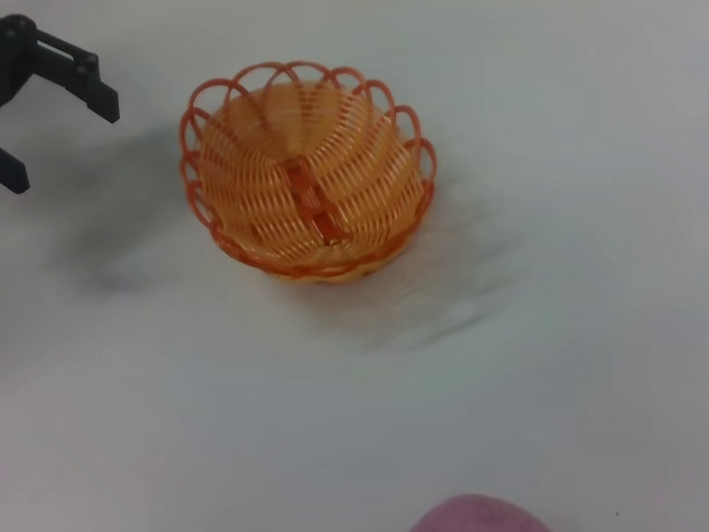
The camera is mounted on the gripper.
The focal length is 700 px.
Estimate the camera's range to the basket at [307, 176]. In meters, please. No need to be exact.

around 0.41 m

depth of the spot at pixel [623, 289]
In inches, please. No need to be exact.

around 13 in

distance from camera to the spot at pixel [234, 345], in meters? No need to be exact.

around 0.35 m

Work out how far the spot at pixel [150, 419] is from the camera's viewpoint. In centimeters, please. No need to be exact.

around 33 cm

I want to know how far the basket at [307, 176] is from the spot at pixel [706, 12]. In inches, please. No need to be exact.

around 12 in

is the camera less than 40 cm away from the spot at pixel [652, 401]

yes

